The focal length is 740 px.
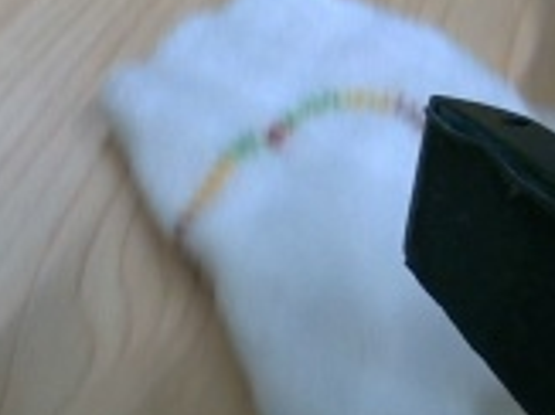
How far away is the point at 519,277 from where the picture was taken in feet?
0.291

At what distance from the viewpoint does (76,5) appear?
0.158 metres

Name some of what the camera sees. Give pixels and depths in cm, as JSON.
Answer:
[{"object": "cloth", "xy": [304, 216], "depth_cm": 13.6}]

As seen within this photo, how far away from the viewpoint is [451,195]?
3.84 inches

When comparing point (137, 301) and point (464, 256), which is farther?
point (137, 301)

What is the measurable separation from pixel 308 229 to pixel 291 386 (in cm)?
2.7

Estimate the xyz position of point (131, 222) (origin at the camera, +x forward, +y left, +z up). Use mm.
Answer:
(138, 28, -3)

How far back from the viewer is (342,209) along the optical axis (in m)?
0.137

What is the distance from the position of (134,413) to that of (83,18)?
0.086 m

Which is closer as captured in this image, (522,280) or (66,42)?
(522,280)

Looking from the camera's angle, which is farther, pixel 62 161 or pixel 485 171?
pixel 62 161

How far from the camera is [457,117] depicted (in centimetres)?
9.9

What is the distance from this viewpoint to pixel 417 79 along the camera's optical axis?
0.156 m

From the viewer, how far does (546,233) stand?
0.085 meters

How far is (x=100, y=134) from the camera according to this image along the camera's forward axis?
0.145m

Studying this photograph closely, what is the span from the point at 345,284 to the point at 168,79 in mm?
53

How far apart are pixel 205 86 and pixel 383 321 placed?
5.5cm

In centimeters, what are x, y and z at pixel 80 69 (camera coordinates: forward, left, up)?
(15.0, 4.1, 2.9)
